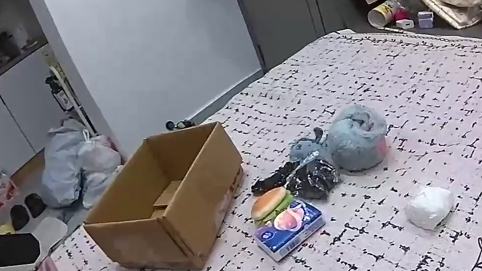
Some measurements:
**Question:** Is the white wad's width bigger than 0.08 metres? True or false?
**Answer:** False.

